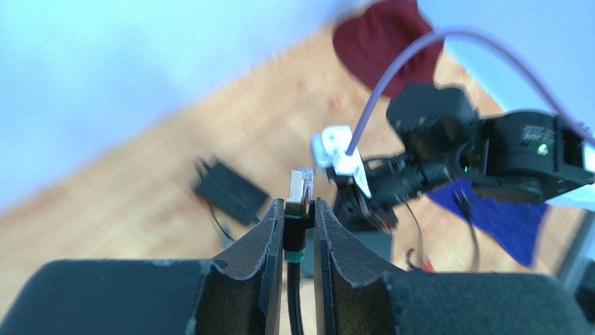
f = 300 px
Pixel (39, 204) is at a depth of 43.0cm.
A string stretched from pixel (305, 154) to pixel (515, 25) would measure 51.3cm.
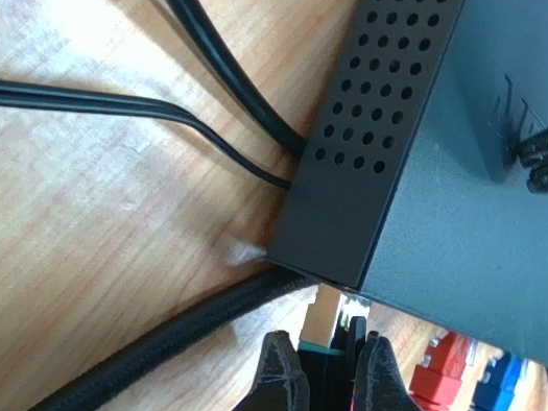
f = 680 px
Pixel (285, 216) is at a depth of 14.1cm.
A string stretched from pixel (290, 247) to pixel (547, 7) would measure 7.9cm.
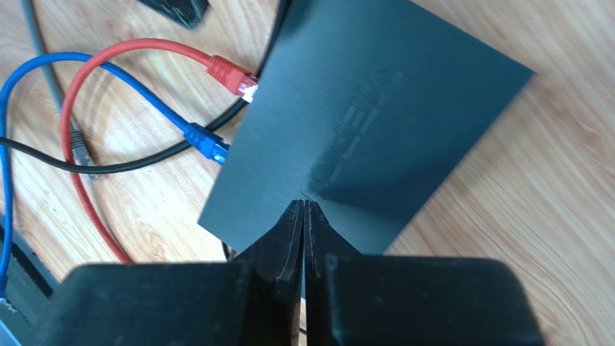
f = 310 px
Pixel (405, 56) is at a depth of 12.8cm.
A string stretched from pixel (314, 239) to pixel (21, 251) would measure 40.9cm.
